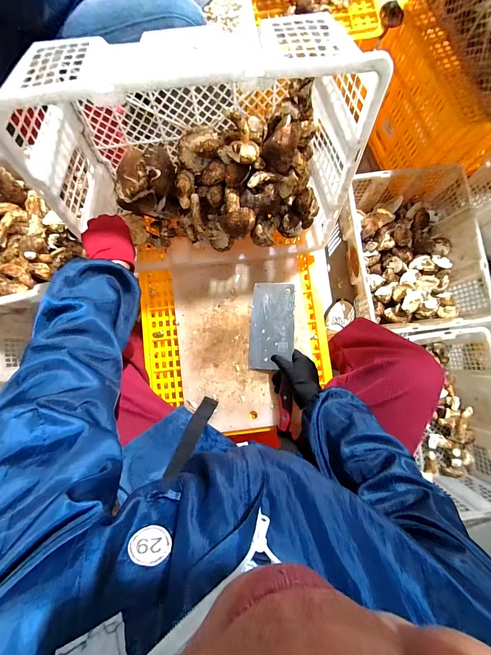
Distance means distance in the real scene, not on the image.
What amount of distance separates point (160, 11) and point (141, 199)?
0.31 m

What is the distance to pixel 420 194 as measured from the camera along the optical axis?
89.4 cm

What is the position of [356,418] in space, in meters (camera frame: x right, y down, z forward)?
(0.180, 0.147, 0.449)

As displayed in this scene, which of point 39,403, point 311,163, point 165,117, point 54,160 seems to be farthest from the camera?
point 311,163

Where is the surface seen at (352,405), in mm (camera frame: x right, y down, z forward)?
(184, 133, 477)

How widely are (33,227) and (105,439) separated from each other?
24.76 inches

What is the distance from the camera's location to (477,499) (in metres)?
0.72

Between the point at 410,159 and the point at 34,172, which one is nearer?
the point at 34,172

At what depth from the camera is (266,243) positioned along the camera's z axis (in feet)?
1.89

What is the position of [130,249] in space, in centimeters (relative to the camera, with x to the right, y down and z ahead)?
(-19.6, -13.2, 47.3)

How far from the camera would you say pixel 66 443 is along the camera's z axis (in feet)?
0.82

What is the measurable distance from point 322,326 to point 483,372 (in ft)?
1.75

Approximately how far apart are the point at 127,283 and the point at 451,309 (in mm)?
893

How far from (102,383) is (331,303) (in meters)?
0.75

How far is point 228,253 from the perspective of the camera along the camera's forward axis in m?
0.62

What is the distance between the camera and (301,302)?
2.004 ft

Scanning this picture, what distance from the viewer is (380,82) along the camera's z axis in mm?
322

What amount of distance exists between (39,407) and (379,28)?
3.491 feet

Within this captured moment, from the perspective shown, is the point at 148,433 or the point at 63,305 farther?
the point at 148,433

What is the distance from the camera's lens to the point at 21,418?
257 mm

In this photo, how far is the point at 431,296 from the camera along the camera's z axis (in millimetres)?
870

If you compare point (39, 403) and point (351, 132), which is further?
point (351, 132)

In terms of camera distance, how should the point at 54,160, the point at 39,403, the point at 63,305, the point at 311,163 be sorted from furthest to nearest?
1. the point at 311,163
2. the point at 54,160
3. the point at 63,305
4. the point at 39,403
